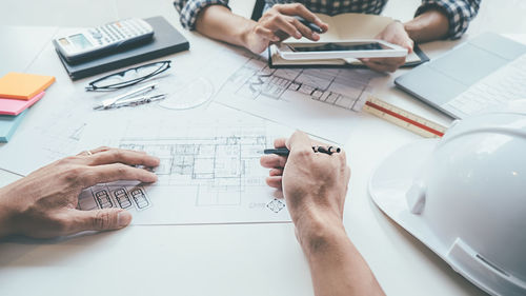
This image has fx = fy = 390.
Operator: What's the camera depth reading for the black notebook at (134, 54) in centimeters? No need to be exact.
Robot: 65 cm
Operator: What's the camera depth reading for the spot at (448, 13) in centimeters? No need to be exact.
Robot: 74 cm
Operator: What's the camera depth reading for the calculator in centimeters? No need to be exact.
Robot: 65 cm
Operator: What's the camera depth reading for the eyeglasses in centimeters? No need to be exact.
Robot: 63 cm
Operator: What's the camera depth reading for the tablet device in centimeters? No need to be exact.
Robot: 60 cm
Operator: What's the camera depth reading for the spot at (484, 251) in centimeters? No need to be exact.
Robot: 38 cm
